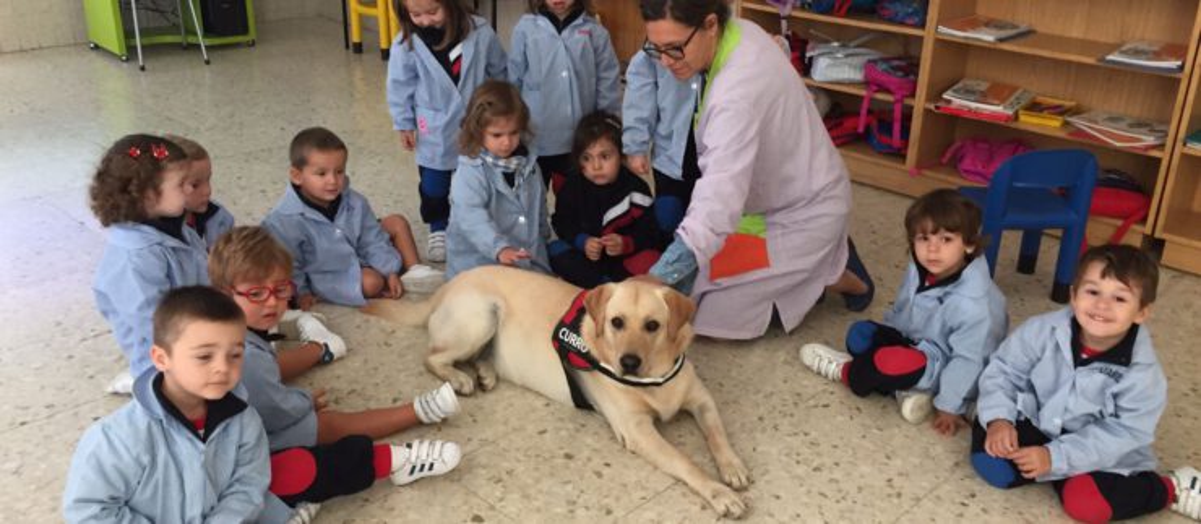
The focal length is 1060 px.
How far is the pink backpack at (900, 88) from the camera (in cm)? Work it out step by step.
Endpoints: (901, 56), (892, 148)
True size ≈ 38.2 cm
Apparent size = sqrt((901 - 892)^2 + (148 - 56)^2) = 92 px
Depth = focal length * true size / apparent size = 1060 * 38.2 / 92 = 440.1 cm
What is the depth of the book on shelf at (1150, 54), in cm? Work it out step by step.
Endpoints: (1105, 55), (1185, 62)
True size ≈ 27.7 cm
Apparent size = sqrt((1185 - 1105)^2 + (62 - 55)^2) = 80 px
Depth = focal length * true size / apparent size = 1060 * 27.7 / 80 = 367.0 cm
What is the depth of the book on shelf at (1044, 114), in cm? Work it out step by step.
Endpoints: (1016, 118), (1079, 105)
True size ≈ 24.1 cm
Apparent size = sqrt((1079 - 1016)^2 + (118 - 105)^2) = 64 px
Depth = focal length * true size / apparent size = 1060 * 24.1 / 64 = 399.2 cm
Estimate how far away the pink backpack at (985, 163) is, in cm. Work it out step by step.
Endpoints: (940, 162), (1031, 147)
True size ≈ 37.1 cm
Apparent size = sqrt((1031 - 940)^2 + (162 - 147)^2) = 92 px
Depth = focal length * true size / apparent size = 1060 * 37.1 / 92 = 427.5 cm
